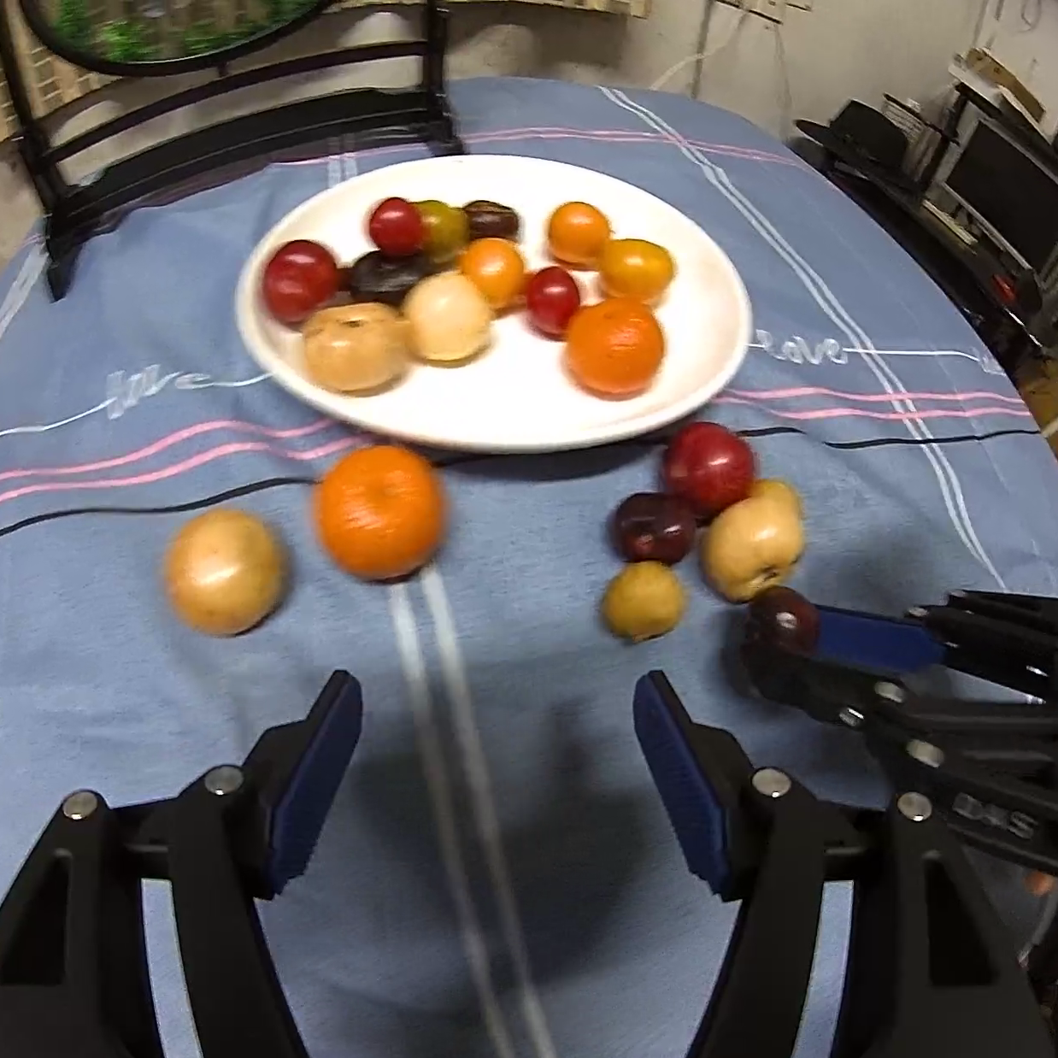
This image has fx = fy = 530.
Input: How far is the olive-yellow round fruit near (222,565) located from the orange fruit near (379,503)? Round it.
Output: Roughly 6 centimeters
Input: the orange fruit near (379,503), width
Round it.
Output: Roughly 4 centimeters
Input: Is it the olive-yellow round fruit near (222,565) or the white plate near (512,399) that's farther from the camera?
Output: The white plate
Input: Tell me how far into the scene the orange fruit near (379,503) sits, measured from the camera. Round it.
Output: Roughly 17 centimeters
